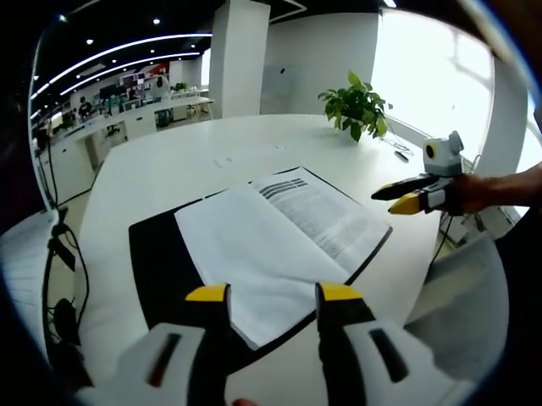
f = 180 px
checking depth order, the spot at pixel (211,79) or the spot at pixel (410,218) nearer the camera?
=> The spot at pixel (410,218).
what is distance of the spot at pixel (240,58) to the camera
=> About 204.1 cm.
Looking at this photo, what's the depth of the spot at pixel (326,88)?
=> About 227.1 cm.
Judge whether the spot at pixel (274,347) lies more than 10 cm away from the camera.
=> Yes.
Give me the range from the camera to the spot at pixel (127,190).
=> About 37.1 cm.
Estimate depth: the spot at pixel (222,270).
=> About 24.5 cm.
